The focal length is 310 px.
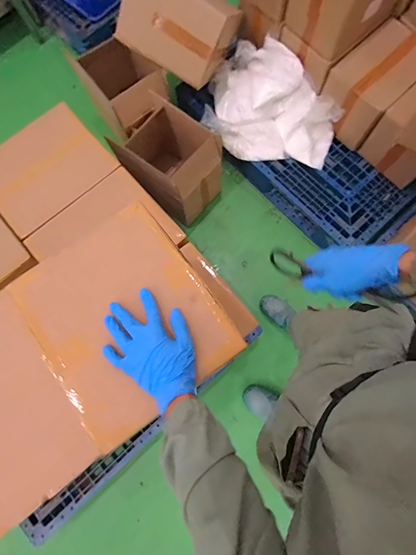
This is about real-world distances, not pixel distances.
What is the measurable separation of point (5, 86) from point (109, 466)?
2.10 meters

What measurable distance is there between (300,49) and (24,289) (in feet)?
4.37

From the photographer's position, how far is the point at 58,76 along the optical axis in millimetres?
1859

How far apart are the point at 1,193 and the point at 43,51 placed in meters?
1.28

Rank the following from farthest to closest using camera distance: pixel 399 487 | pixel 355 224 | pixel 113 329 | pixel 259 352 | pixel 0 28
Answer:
pixel 0 28, pixel 259 352, pixel 355 224, pixel 113 329, pixel 399 487

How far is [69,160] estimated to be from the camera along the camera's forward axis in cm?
106.8

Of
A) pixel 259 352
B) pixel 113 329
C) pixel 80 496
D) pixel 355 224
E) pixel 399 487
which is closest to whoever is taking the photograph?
pixel 399 487

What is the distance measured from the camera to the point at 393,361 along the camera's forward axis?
43.5 cm

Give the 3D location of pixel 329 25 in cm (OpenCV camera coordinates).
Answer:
(42.8, -88.5, 108.9)

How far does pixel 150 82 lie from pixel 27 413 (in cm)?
128.1

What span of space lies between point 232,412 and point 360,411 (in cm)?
104.5

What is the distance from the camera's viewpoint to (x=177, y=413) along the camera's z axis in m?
0.40

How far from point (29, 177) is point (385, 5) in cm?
140.5

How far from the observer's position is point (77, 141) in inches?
42.18

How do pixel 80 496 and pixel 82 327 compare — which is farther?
pixel 80 496

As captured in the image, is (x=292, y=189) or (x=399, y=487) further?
(x=292, y=189)

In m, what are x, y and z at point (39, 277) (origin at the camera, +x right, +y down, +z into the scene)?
(-0.315, -0.001, 0.585)

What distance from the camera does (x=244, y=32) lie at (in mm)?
1367

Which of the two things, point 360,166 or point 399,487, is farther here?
point 360,166

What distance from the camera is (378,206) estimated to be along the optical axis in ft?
4.22

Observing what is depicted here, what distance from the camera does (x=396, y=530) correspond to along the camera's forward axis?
19.6 centimetres

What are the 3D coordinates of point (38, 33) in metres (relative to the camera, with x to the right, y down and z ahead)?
(-0.902, -1.301, 1.680)

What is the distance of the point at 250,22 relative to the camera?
4.247ft
